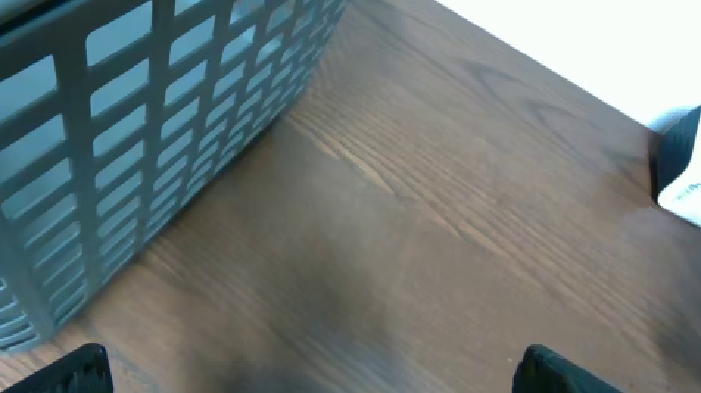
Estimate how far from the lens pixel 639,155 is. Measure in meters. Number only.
0.608

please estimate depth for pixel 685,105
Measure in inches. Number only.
24.1

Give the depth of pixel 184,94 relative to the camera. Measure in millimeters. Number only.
203

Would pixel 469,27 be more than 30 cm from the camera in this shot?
yes

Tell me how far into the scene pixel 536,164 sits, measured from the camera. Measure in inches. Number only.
21.0

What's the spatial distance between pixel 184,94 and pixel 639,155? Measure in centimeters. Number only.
58.4

